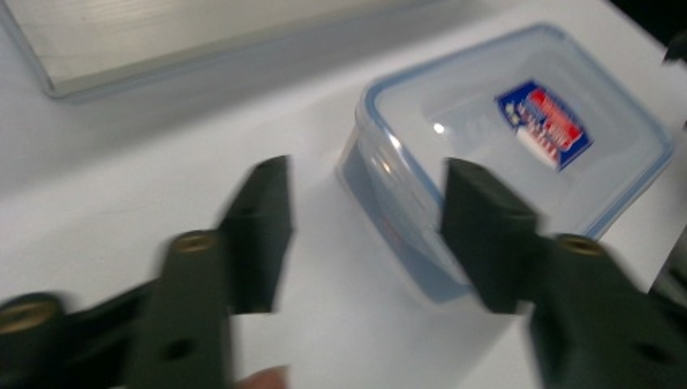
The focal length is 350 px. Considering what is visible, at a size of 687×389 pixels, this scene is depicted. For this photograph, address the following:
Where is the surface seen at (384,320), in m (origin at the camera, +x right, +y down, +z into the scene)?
(0.022, 0.067, 0.188)

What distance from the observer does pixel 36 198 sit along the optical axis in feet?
0.541

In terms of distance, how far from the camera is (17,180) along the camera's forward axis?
0.166 metres

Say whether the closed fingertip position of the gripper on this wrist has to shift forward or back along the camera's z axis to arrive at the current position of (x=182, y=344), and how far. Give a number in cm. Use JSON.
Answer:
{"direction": "back", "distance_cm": 5.5}

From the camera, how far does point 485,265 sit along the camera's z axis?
0.284 feet

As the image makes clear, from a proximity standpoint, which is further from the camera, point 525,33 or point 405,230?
point 525,33

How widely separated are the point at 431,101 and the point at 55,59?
0.656ft

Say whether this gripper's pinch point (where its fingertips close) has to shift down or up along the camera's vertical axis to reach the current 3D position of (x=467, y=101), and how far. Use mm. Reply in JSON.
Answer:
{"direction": "up", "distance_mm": 44}

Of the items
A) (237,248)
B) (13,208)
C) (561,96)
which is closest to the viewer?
(237,248)

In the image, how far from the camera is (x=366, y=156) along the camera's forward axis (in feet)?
0.556

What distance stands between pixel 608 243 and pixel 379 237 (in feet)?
0.616

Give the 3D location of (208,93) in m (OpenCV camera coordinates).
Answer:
(-0.085, -0.064, 0.220)

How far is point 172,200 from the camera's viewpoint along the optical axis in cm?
18.4

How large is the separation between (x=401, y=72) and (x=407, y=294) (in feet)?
0.394

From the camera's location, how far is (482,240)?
0.287 ft

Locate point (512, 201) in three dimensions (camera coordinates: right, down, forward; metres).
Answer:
(0.040, 0.002, 0.082)

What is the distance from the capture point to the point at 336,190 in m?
0.216

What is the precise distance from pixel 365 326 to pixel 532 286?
0.399 ft

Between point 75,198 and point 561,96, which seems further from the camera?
point 561,96

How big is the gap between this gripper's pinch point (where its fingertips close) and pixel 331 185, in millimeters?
109

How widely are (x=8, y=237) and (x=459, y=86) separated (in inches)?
8.85

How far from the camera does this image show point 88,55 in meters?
0.194

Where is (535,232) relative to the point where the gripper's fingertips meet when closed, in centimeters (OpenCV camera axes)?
(3.7, 1.3, -3.1)

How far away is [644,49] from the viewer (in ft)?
1.419

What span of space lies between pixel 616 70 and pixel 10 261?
53.5 cm

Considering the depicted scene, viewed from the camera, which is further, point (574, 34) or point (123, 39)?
point (574, 34)

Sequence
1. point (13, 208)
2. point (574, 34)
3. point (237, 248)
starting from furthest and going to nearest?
point (574, 34) → point (13, 208) → point (237, 248)
